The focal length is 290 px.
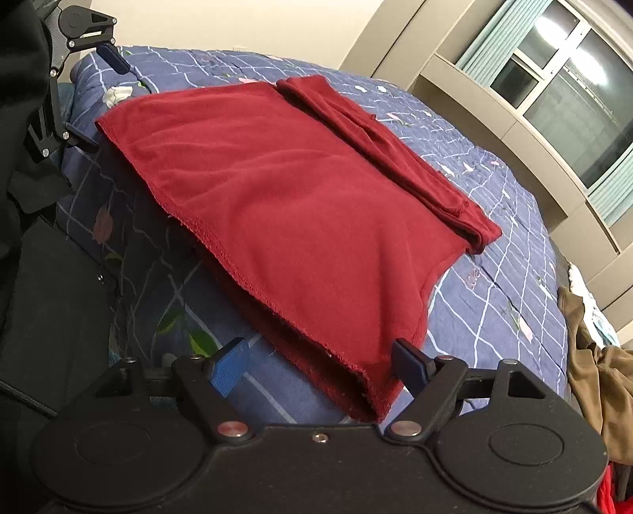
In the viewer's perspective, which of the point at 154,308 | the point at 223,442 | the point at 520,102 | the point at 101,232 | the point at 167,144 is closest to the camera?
the point at 223,442

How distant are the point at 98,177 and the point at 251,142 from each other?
7.42 inches

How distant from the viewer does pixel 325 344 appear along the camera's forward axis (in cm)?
16.3

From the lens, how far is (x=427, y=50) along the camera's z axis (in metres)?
1.46

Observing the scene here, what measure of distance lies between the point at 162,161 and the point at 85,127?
0.15 meters

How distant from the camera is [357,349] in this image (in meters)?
0.17

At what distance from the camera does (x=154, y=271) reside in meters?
0.22

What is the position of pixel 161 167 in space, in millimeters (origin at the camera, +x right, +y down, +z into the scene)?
(-132, -88, 210)

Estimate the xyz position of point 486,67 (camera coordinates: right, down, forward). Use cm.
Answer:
(126.6, -156.8, 158.6)

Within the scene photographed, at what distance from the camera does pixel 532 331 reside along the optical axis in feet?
1.21

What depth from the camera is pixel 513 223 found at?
0.67 m

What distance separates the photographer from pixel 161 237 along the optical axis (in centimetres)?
22.5

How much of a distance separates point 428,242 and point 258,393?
246 mm

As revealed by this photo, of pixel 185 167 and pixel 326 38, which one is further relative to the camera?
pixel 326 38

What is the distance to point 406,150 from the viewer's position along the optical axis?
18.85 inches

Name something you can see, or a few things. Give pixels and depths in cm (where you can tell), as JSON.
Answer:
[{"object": "red garment", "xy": [301, 206], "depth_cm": 24.4}, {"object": "window", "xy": [570, 75]}, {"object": "brown garment", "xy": [594, 368]}]

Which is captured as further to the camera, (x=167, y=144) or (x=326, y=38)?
(x=326, y=38)

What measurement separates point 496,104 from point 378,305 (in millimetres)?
1938
